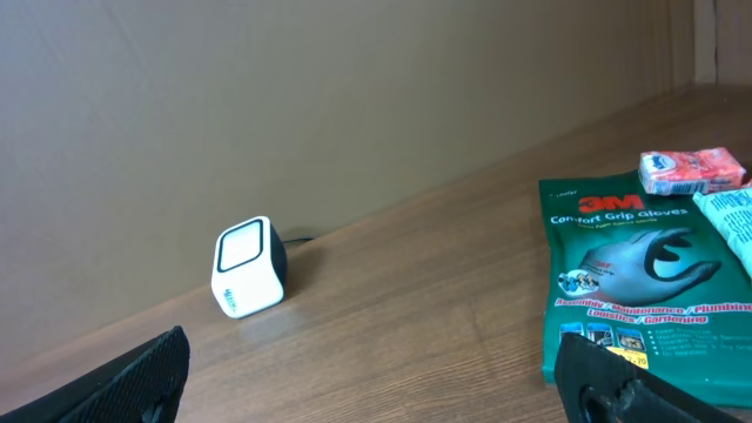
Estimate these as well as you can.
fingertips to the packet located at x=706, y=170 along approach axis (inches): 10.8
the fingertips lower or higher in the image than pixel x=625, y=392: higher
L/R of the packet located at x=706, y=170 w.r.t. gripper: right
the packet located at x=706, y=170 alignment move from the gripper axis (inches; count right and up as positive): [12.5, -1.7]
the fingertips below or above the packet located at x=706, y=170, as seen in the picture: below
